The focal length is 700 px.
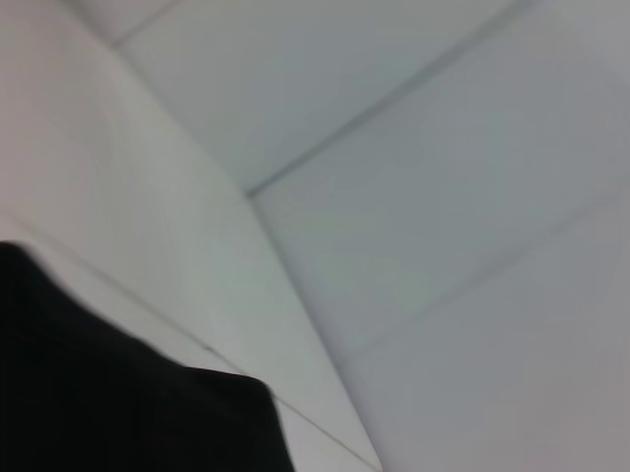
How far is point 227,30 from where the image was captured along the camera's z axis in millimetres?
1004

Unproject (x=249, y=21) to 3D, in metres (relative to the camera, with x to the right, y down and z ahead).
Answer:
(-0.094, -0.307, 1.007)

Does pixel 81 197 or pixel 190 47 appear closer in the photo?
pixel 81 197

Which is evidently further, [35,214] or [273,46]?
[273,46]

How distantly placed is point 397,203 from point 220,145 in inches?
11.83

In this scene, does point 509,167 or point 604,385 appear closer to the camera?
point 604,385

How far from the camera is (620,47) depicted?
1.067 meters

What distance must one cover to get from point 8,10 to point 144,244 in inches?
10.12

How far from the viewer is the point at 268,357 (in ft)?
2.382

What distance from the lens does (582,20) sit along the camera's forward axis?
1.116 meters

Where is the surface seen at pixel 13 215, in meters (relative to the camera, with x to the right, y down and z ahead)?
(-0.171, -0.011, 0.396)

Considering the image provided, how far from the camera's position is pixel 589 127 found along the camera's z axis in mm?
1032

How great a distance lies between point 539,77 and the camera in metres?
1.102

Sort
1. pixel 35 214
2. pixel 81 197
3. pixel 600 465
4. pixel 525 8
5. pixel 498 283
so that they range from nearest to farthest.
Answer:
pixel 35 214 → pixel 81 197 → pixel 600 465 → pixel 498 283 → pixel 525 8

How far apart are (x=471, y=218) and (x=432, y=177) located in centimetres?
9.9

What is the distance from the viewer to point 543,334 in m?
0.928

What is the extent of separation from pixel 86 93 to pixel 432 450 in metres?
0.607

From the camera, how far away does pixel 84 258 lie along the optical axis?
450 mm

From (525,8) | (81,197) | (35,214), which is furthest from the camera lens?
(525,8)

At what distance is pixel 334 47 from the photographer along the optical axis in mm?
1095

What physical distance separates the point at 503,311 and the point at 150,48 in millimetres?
605

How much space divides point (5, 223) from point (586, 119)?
2.888 ft

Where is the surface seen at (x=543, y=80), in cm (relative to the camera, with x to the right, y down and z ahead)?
(34.8, -23.9, 109.7)
